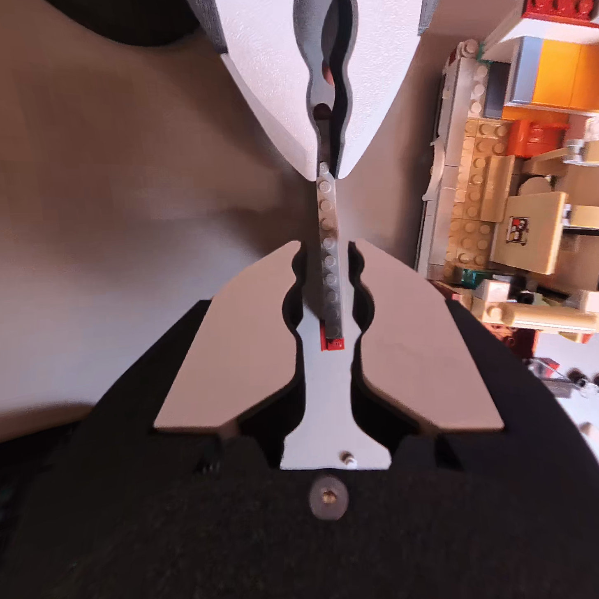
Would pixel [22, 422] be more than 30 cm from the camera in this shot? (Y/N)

N.

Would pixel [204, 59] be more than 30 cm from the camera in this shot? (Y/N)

N.

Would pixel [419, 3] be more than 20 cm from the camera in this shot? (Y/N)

N.

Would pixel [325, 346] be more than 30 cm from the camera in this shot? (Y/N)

N.

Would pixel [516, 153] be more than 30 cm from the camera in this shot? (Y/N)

N.

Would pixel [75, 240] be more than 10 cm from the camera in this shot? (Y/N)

Y.

